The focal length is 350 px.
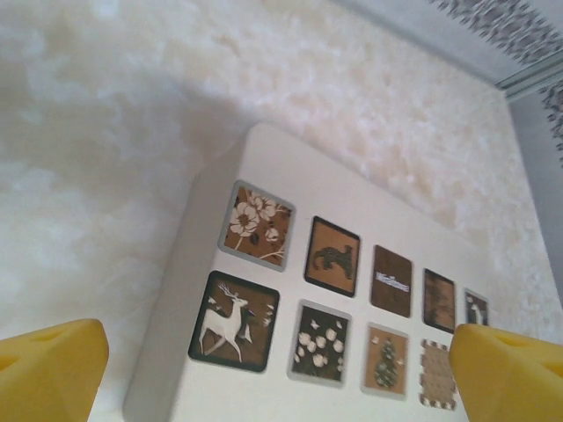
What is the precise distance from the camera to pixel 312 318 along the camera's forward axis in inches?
7.17

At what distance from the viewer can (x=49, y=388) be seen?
0.237 ft

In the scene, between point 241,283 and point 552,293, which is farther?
point 552,293

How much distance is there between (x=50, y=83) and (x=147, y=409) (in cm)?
20.1

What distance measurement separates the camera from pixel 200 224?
198 millimetres

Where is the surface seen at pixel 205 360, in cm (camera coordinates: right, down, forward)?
(-3.0, 6.2, 14.7)

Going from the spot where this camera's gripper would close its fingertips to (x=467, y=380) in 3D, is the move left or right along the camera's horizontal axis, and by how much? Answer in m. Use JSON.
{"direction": "right", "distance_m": 0.048}

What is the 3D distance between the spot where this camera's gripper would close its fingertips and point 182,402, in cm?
7.2

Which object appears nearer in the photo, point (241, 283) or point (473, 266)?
point (241, 283)

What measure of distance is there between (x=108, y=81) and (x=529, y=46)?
27.49 inches

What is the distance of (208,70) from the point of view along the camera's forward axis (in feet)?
0.94

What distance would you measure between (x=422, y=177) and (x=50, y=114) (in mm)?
389

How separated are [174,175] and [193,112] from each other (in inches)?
2.21

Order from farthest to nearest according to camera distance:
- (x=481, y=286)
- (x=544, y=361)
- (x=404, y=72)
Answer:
(x=404, y=72)
(x=481, y=286)
(x=544, y=361)

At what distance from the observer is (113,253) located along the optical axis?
0.705 feet

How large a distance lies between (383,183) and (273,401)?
27.9 centimetres

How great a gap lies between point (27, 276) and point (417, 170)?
1.318 ft

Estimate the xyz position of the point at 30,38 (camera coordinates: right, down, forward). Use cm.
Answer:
(-15.6, -11.2, 21.8)

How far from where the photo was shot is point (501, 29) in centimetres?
55.4

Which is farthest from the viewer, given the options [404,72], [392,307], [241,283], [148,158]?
[404,72]

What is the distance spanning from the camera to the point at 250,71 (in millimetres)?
313

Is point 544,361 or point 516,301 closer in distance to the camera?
point 544,361

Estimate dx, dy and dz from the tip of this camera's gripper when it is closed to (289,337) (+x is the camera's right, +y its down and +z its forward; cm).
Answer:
(0.6, 2.7, 7.8)

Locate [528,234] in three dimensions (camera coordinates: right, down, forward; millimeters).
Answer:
(417, 34, 565)

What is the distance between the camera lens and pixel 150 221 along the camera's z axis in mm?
232

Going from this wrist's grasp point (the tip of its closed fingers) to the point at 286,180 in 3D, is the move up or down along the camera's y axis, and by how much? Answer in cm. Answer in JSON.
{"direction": "up", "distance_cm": 5.3}

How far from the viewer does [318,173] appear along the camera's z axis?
0.689 ft
